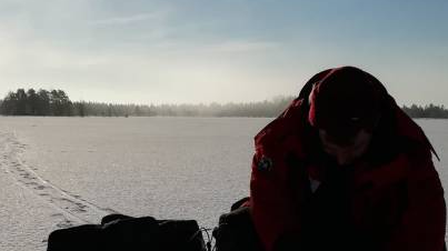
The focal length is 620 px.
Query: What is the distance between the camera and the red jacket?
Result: Approximately 1.92 m
